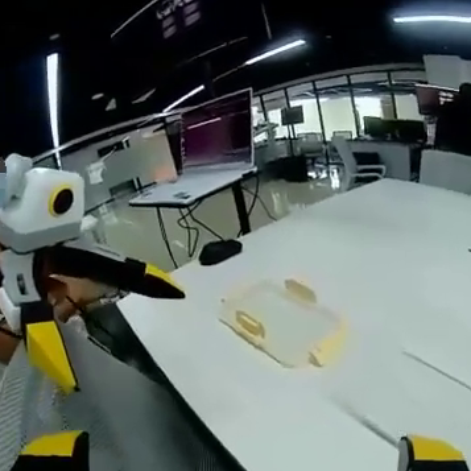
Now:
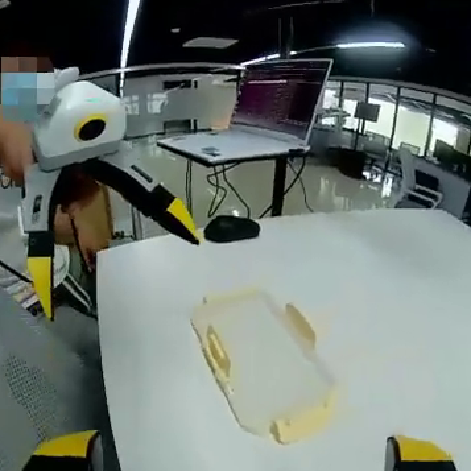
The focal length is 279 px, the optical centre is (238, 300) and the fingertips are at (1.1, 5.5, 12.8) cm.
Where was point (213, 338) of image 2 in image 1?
[243, 317]
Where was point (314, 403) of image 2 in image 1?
[329, 332]
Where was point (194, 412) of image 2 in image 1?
[247, 370]
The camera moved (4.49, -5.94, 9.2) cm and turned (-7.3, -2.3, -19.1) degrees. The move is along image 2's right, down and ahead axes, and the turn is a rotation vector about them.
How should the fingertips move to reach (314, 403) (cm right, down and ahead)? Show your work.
Same point in image 1: (329, 332)
Lens distortion: large, but it mostly cancels out here
With the camera's turn undone = (329, 332) rotated by (7.3, 2.3, 19.1) degrees = (330, 327)
Parallax in y = 327 − 403 = -76 px
Pixels from centre = 327 − 300 = 27 px
Depth = (focal length × move down − pixels from centre × move ahead) / parallax = (279 × (-5.94) − 27 × 9.2) / (-76) = (-1657.26 − 248.4) / (-76) = -1905.66 / (-76) = 25.1 cm
Right of the camera ≈ 7.4 cm
Down from the camera ≈ 10.1 cm
From the fingertips = (right, down, depth) − fingertips = (7.4, 10.1, 25.1) − (1.1, 5.5, 12.8) = (6.3, 4.6, 12.3) cm
Is that point where the fingertips would close? no
